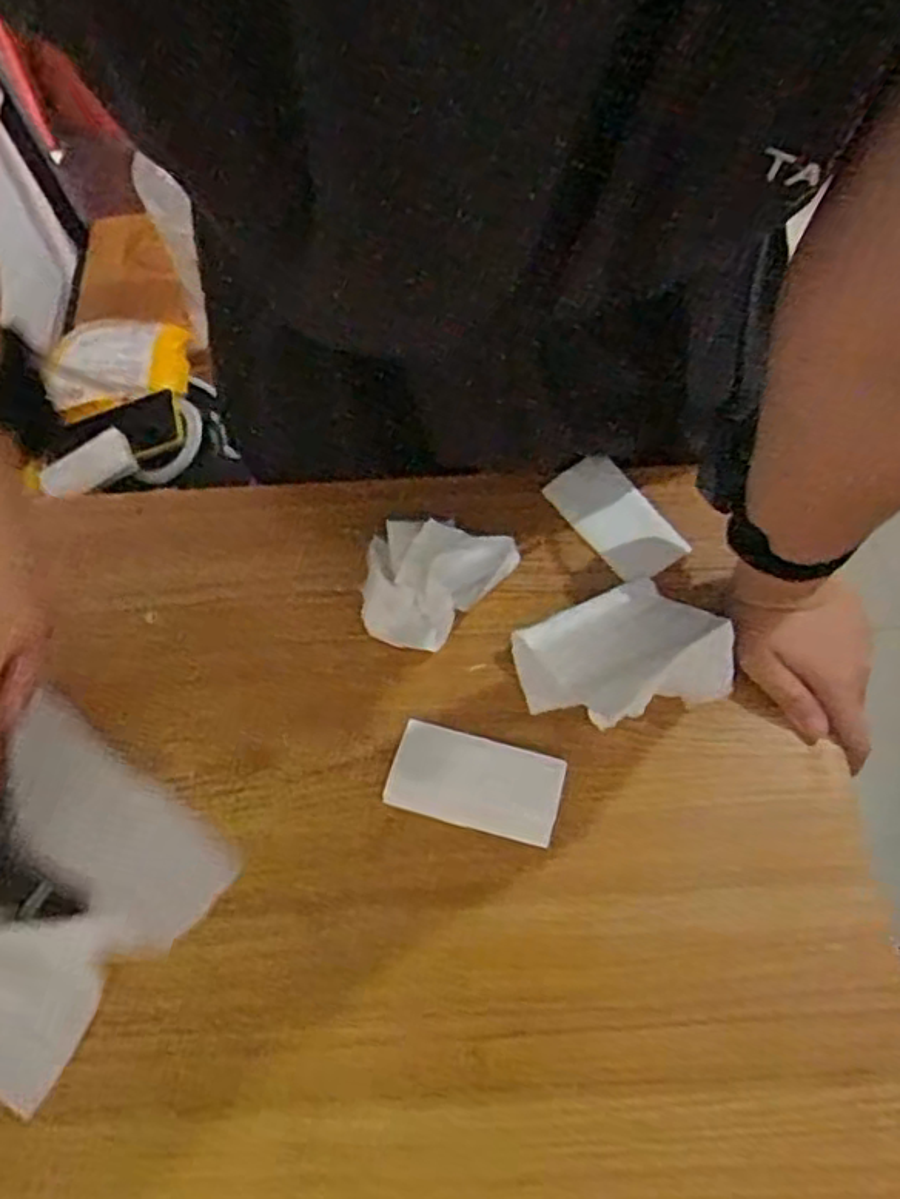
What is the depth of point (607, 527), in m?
0.580
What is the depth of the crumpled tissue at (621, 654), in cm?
52.1
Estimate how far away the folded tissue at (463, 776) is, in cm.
49.9
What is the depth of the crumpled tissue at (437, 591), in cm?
55.5
